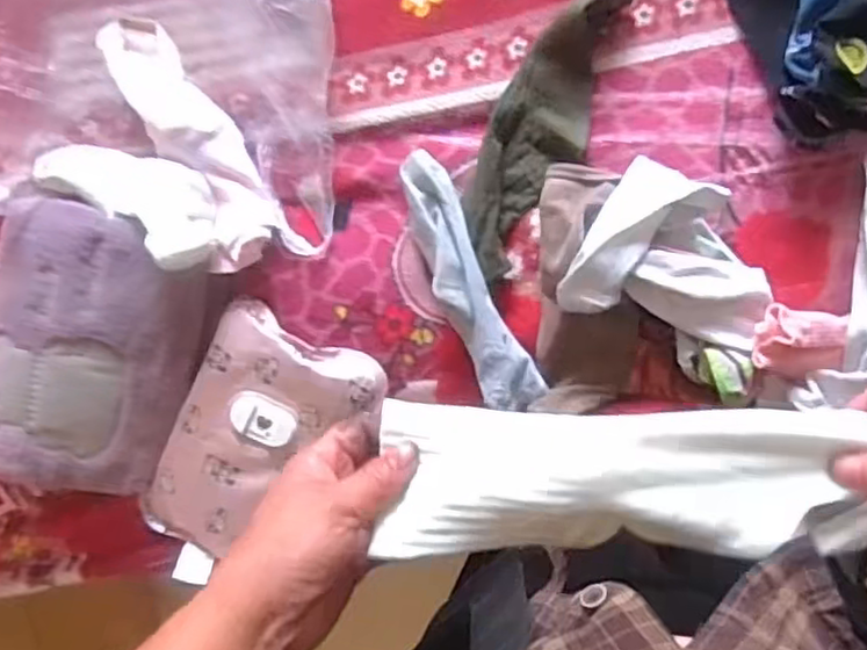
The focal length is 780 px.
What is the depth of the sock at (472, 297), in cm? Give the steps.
Opposite edges: (407, 157), (524, 411)
Actual size ≈ 23.3 cm
Apparent size = sqrt((524 - 407)^2 + (411 - 157)^2) = 280 px
Depth = focal length * actual size / apparent size = 780 * 23.3 / 280 = 64.9 cm
